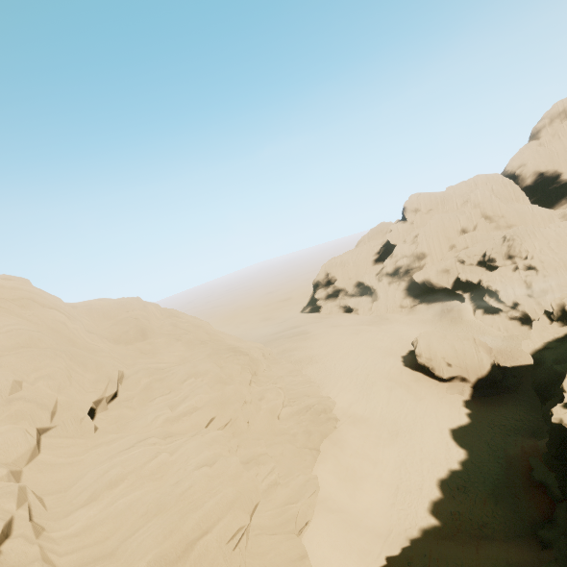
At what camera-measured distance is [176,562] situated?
1001 cm

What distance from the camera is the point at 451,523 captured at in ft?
73.9

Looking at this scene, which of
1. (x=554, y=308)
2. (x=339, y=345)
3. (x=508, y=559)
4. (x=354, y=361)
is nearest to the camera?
(x=508, y=559)

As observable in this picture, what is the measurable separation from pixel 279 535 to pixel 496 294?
2150 inches

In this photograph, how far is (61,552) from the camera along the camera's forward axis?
9.36 metres

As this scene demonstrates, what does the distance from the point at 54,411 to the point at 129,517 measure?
668 cm

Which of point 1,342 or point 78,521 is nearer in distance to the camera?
point 78,521

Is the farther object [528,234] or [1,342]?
[528,234]

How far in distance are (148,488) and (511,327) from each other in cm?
5567

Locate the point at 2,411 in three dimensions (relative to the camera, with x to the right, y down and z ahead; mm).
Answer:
(-11626, 5317, 12567)

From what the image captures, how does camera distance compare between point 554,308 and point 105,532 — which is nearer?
point 105,532

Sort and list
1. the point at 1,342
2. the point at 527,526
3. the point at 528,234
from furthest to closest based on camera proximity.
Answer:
the point at 528,234 > the point at 527,526 > the point at 1,342

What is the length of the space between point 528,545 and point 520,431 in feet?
41.0

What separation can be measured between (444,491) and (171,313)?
30.7 meters

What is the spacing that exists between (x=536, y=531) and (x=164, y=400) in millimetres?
25659

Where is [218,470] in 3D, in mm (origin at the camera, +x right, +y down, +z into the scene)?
(-2862, 8233, 13592)

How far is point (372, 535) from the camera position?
70.7ft

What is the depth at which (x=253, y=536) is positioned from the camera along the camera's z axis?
48.2 ft

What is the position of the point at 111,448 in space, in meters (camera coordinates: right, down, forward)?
(-8.19, 7.88, 14.63)

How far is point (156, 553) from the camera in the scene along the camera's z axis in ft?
32.2

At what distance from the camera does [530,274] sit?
5141 cm

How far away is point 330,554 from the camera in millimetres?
18814

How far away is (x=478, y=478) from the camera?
2593cm
